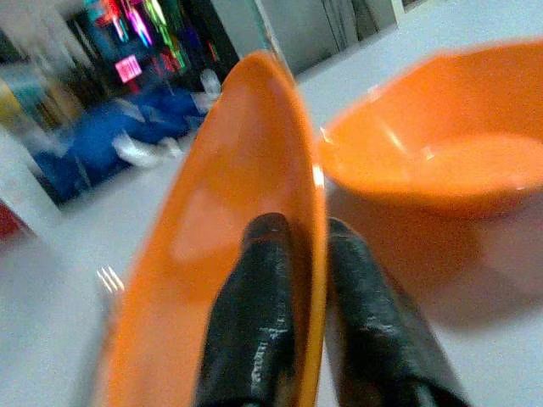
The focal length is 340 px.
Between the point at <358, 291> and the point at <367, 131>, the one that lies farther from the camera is the point at <367, 131>.
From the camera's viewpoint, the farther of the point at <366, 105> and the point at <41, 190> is the point at <41, 190>.
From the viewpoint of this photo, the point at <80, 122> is 757 millimetres away.
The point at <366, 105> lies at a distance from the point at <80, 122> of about 699 millimetres.
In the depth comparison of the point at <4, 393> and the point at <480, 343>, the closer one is the point at <480, 343>.
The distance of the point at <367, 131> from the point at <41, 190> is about 784 millimetres.
